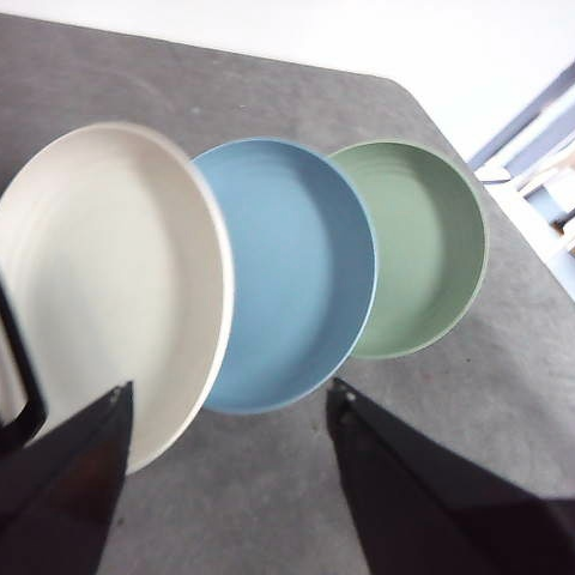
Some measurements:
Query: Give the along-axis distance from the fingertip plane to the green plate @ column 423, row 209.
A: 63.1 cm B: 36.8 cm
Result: B
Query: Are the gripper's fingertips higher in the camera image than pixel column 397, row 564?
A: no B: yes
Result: B
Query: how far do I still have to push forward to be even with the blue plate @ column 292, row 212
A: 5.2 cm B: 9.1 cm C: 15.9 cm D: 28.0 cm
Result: D
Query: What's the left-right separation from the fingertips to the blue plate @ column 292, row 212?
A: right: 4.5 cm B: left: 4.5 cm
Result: A
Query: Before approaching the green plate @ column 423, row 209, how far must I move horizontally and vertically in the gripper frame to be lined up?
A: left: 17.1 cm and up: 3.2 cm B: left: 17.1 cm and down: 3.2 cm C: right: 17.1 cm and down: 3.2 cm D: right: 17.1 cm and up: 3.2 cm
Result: C
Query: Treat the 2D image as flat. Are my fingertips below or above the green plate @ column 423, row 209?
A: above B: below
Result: B
